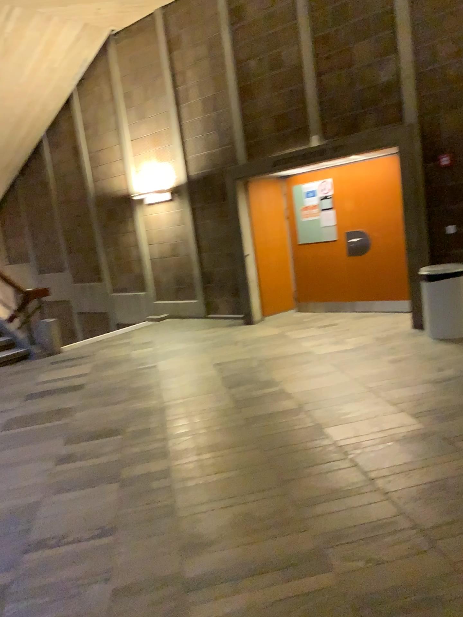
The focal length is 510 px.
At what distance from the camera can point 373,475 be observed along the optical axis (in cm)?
281

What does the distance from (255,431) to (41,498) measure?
1.44 m

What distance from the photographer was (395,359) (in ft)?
16.0

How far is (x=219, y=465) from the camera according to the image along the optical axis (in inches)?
124

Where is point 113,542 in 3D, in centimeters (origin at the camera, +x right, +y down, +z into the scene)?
(-57, 117, 249)

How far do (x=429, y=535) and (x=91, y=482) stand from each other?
1953mm

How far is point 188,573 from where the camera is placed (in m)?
2.19

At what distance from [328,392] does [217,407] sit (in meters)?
0.92

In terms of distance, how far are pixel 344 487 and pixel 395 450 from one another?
1.67 feet

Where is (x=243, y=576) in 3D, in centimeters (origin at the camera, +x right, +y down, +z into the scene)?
(5, 114, 213)

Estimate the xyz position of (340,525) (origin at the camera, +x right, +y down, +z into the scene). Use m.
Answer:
(0.51, 1.05, 2.39)

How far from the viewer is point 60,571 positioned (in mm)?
2312

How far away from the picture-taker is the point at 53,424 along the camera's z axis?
13.9 ft

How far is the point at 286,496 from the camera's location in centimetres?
270

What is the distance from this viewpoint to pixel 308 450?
126 inches

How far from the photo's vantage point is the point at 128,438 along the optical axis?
3756 mm
